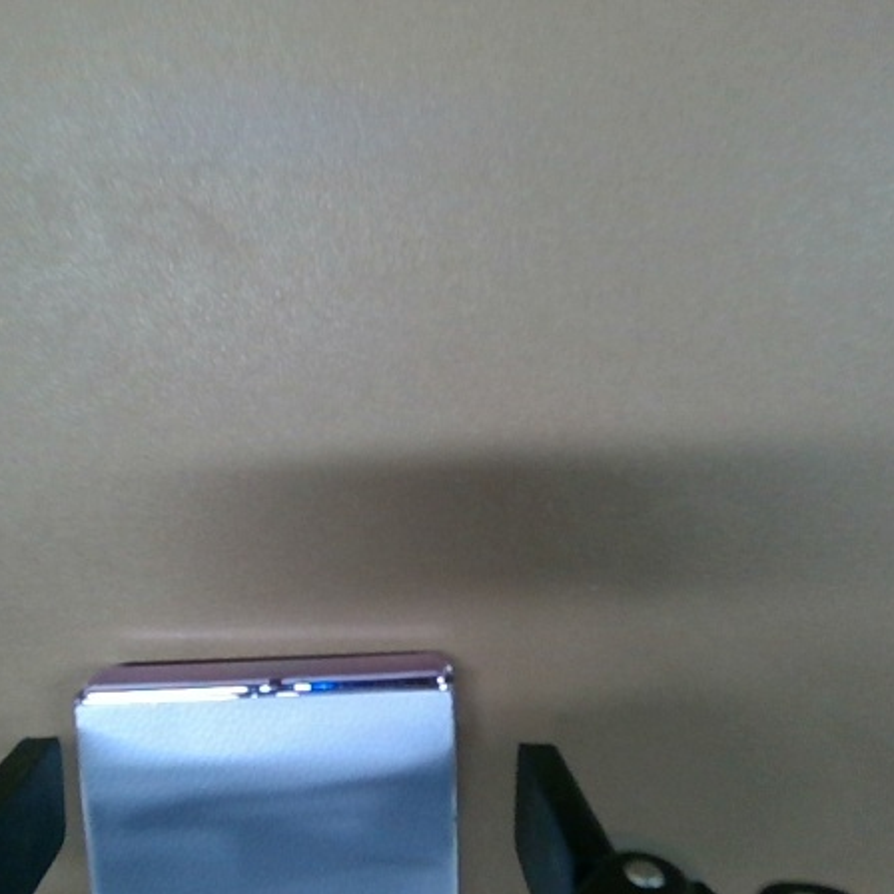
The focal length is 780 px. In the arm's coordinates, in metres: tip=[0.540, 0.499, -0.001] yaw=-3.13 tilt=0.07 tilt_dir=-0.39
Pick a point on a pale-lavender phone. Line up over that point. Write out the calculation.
Pale-lavender phone: at (268, 801)
Spot straight below the gripper: (297, 763)
Offset right in the image ≈ -0.005 m
Offset up in the image ≈ -0.003 m
Image right, in the arm's axes = (cos(yaw), sin(yaw)) = (cos(-3.13), sin(-3.13)) = (-1.000, -0.012)
Image up, in the arm's axes = (-sin(yaw), cos(yaw)) = (0.012, -1.000)
Move = offset right × image right + offset up × image up = -0.005 × (-1.000, -0.012) + (-0.003) × (0.012, -1.000) = (0.005, 0.003) m
Goal = tip + move = (0.540, 0.499) + (0.005, 0.003) = (0.545, 0.502) m
Length of the move = √(0.005² + 0.003²) = 0.006 m
Lined up already (within 0.02 m)? 0.006 < 0.02, so yes
